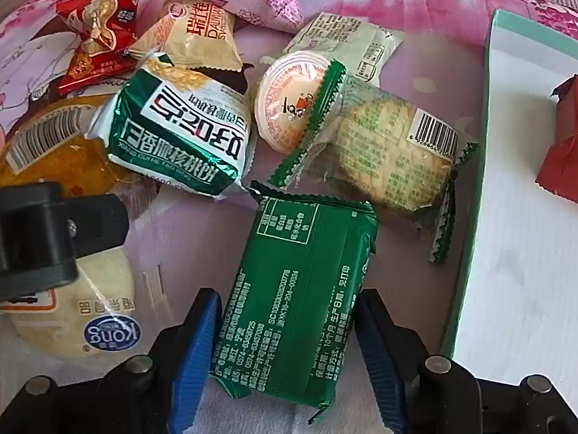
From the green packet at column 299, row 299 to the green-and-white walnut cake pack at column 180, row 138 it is seven centimetres.
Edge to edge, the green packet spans four centimetres.
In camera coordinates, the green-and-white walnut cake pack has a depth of twelve centimetres.
